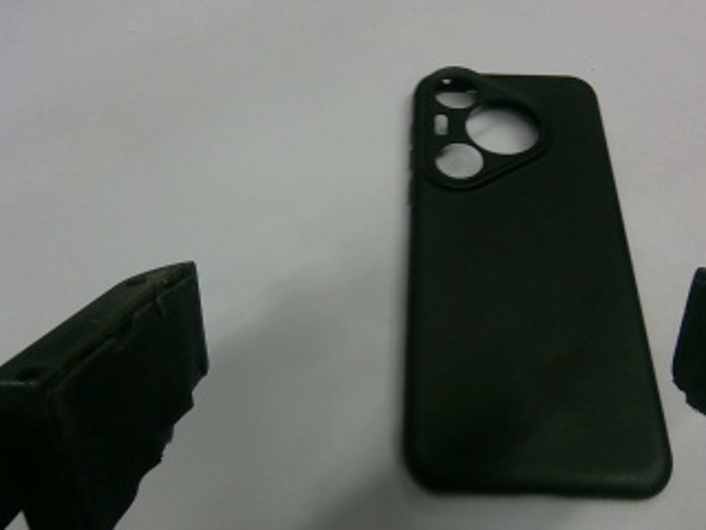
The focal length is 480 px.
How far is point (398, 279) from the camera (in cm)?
17.2
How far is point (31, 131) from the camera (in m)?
0.207
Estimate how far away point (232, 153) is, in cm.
20.0
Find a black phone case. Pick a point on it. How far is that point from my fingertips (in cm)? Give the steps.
Where the fingertips would meet: pixel (437, 274), depth ≈ 11.2 cm
Black phone case: pixel (537, 420), depth ≈ 14.1 cm
Ahead = object depth - fingertip depth = 14.1 - 11.2 = 2.9 cm
Right of the fingertips ≈ 3.2 cm
Down from the fingertips ≈ 4.4 cm
Straight-line distance = √(ahead² + right² + down²) = √(2.9² + 3.2² + 4.4²) = 6.2 cm
